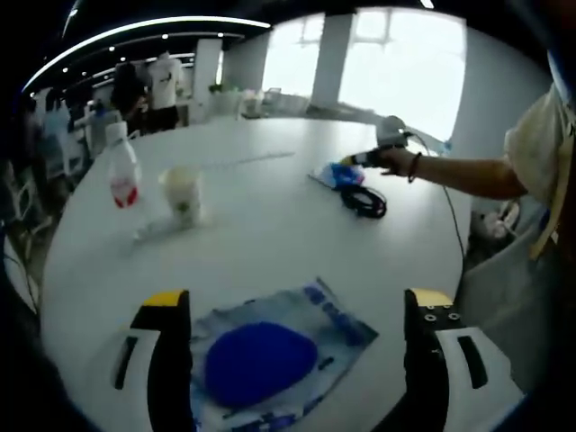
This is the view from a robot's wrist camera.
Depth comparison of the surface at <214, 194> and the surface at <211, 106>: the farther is the surface at <211, 106>.
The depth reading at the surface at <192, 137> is 658 mm.
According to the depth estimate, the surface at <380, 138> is 372 mm from the camera.
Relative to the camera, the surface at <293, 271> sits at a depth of 233 mm.
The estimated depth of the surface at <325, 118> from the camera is 2342 mm.
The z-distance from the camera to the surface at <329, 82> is 2481 mm.
